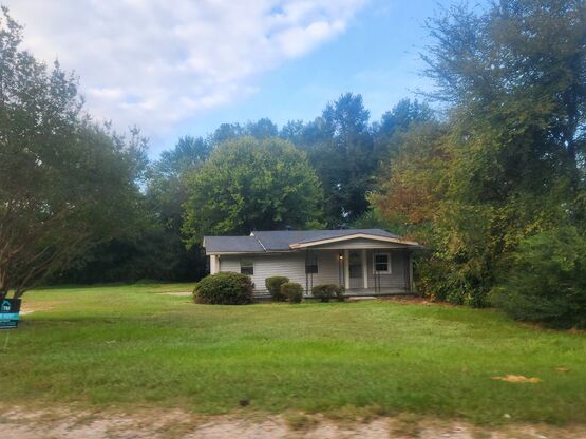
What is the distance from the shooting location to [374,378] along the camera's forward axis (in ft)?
23.7

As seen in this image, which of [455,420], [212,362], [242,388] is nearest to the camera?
[455,420]

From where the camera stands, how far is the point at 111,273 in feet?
159

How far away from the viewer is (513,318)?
1492 cm

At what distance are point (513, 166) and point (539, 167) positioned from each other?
2.24 ft

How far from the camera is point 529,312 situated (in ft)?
45.3

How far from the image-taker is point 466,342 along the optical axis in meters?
11.3

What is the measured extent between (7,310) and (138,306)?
9707mm

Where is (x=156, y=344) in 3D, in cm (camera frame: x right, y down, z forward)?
(-259, 238, 1094)

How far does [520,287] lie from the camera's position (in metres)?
14.1

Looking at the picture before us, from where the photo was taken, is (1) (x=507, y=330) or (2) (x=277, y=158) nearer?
(1) (x=507, y=330)

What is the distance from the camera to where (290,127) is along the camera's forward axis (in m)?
70.4

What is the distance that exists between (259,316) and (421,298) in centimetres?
999

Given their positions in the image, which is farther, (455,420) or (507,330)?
(507,330)

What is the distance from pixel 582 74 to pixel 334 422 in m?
12.8

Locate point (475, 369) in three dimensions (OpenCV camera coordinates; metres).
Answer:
(2.50, 2.06, 7.87)

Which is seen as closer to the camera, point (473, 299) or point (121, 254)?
point (473, 299)

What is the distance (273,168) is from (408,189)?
2441cm

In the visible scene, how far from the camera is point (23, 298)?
29.7 m

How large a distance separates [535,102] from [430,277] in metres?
9.99

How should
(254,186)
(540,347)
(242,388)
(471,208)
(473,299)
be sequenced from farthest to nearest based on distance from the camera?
(254,186) → (473,299) → (471,208) → (540,347) → (242,388)

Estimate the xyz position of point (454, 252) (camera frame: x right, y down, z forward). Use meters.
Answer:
(5.29, 1.09, 18.83)

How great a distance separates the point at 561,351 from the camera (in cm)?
1010
